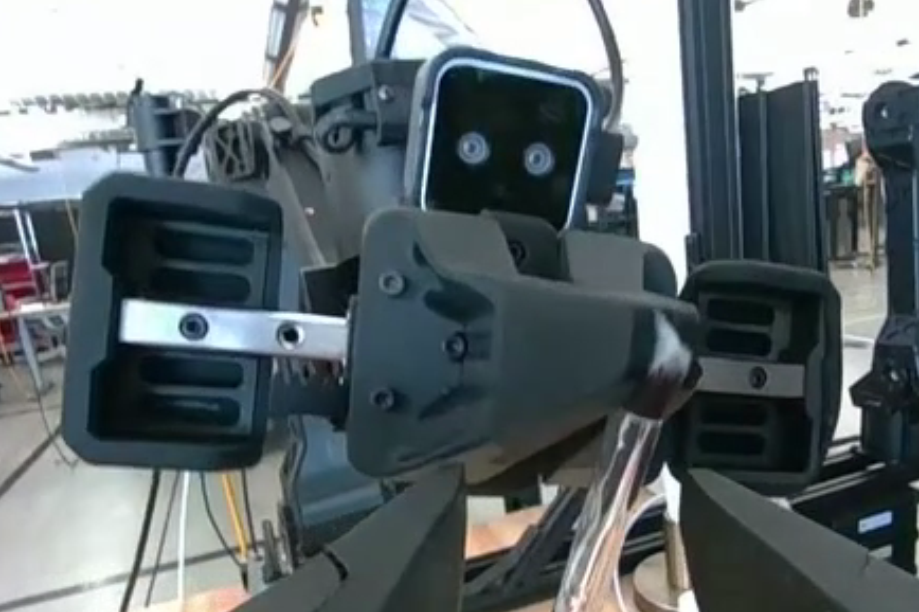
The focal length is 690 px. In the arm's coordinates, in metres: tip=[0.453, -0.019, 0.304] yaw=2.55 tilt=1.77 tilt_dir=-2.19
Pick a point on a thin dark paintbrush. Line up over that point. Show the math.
Thin dark paintbrush: pixel (596, 558)
Spot straight below the gripper: (575, 494)
Offset right in the picture ≈ 0.002 m
Offset up in the picture ≈ 0.003 m
Picture right, in the arm's axes = (cos(yaw), sin(yaw)) = (cos(2.55), sin(2.55)) = (-0.830, 0.558)
Picture up, in the arm's axes = (-sin(yaw), cos(yaw)) = (-0.558, -0.830)
Move = offset right * picture right + offset up * picture up = 0.002 * (-0.830, 0.558) + 0.003 * (-0.558, -0.830) = (-0.003, -0.001) m
Goal = tip + move = (0.453, -0.019) + (-0.003, -0.001) = (0.450, -0.020) m
Distance to move = sqrt((-0.003)^2 + (-0.001)^2) = 0.003 m
Lined up before moving (within 0.02 m)? 0.003 < 0.02, so yes
